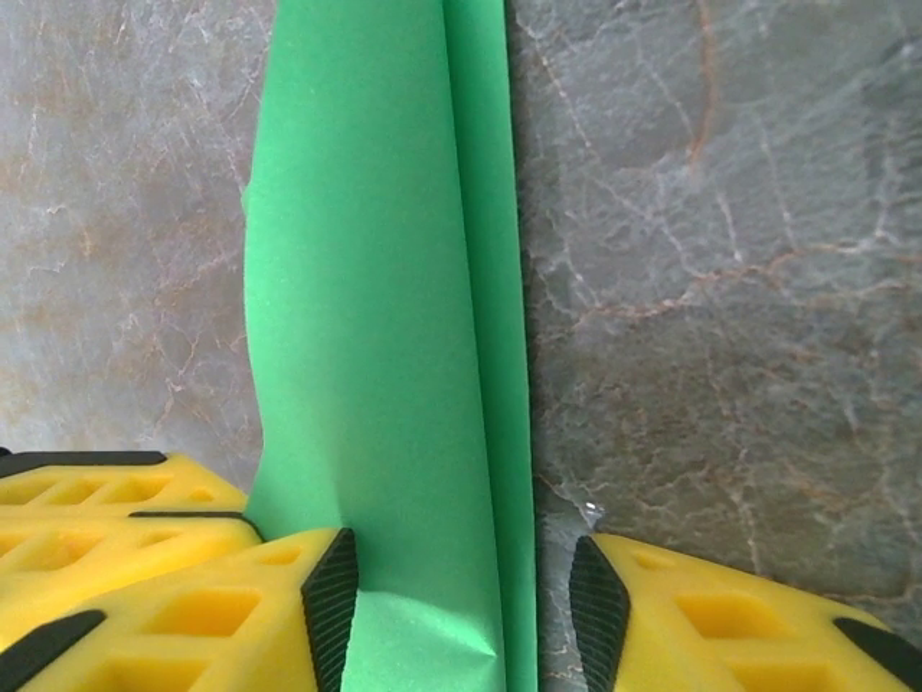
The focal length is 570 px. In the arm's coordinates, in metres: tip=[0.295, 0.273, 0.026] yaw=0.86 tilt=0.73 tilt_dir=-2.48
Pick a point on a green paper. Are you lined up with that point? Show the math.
Green paper: at (385, 330)
Where the gripper would land if lowered straight down: (469, 553)
Error right in the picture ≈ -0.007 m
Error up in the picture ≈ 0.039 m
Picture right, in the arm's axes = (cos(yaw), sin(yaw)) = (cos(0.86), sin(0.86)) = (0.652, 0.758)
Picture up, in the arm's axes = (-sin(yaw), cos(yaw)) = (-0.758, 0.652)
Move = error right × picture right + error up × picture up = -0.007 × (0.652, 0.758) + 0.039 × (-0.758, 0.652) = (-0.034, 0.020) m
Goal = tip + move = (0.295, 0.273) + (-0.034, 0.020) = (0.261, 0.293) m
Length of the move = √((-0.034)² + 0.020²) = 0.039 m
Lined up (within 0.02 m)? 0.039 ≥ 0.02, so no
